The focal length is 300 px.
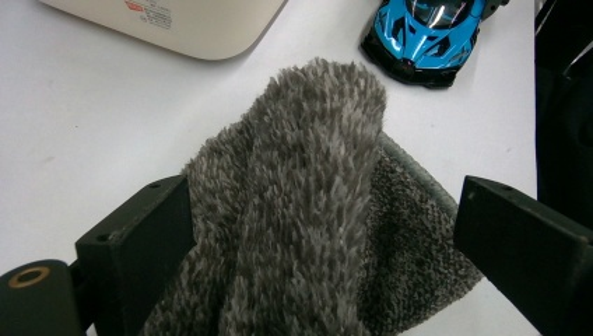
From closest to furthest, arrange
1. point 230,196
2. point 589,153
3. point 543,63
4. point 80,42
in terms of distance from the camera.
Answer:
1. point 230,196
2. point 80,42
3. point 589,153
4. point 543,63

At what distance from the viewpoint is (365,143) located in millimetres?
85

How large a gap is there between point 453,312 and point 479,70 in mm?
167

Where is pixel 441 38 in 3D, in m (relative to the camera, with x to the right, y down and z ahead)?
(0.094, -0.085, 0.197)

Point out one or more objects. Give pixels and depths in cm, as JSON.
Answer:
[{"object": "cloth", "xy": [308, 210], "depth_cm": 7.5}]

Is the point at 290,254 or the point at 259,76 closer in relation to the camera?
the point at 290,254

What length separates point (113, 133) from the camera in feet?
0.544

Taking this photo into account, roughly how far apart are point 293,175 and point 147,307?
0.046 metres

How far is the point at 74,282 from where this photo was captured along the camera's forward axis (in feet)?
0.192

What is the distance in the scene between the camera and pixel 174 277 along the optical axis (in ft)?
0.317

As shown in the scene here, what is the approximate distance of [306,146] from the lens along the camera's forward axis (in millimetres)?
81

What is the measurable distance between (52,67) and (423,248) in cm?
22.5

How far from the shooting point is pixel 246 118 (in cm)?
11.6

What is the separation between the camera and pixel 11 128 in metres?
0.162

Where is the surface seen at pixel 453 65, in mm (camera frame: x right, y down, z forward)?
(102, -67, 195)

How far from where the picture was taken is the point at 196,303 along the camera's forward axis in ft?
0.307

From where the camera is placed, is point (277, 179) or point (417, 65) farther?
point (417, 65)

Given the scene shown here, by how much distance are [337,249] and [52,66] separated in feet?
0.687
